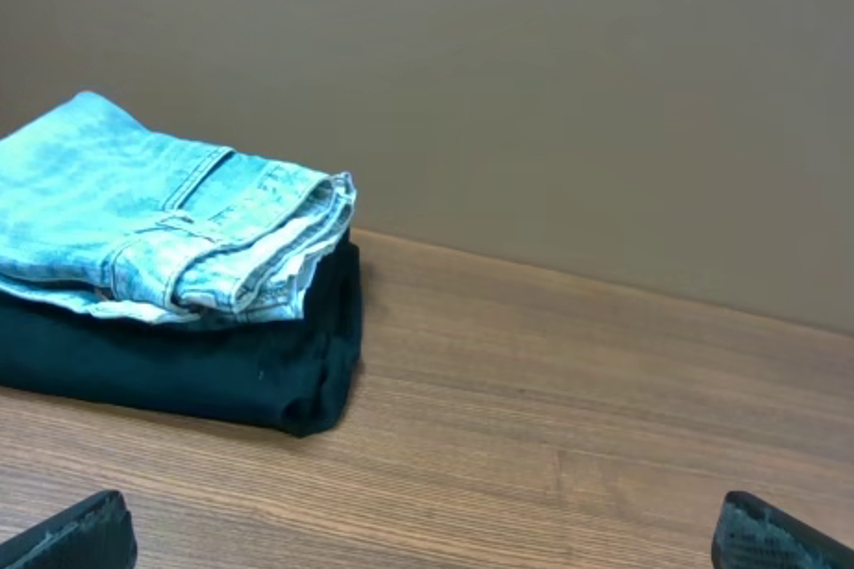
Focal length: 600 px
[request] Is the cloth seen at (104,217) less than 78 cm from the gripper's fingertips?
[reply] Yes
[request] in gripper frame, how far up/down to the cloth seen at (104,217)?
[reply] Down by 3.9 cm
